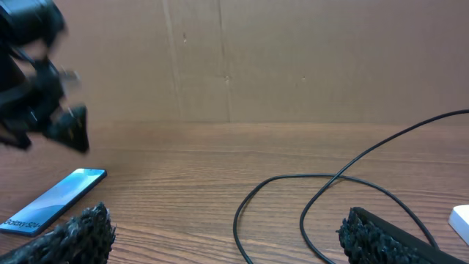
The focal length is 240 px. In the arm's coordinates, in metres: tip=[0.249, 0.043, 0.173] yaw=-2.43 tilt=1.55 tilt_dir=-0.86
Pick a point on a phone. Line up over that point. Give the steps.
Phone: pixel (37, 216)
Where the gripper would land: below the image
Offset right in the image ≈ -0.323 m
Offset up in the image ≈ 0.202 m
Image right, in the arm's axes = (cos(yaw), sin(yaw)) = (cos(-2.43), sin(-2.43)) = (-0.757, -0.653)
Image up, in the arm's axes = (-sin(yaw), cos(yaw)) = (0.653, -0.757)
Move = offset right × image right + offset up × image up = -0.323 × (-0.757, -0.653) + 0.202 × (0.653, -0.757) = (0.376, 0.058) m
Goal = tip + move = (0.249, 0.043) + (0.376, 0.058) = (0.625, 0.101) m
Length of the move = √(0.376² + 0.058²) = 0.380 m
Lined up before moving (within 0.02 m)? 0.380 ≥ 0.02, so no
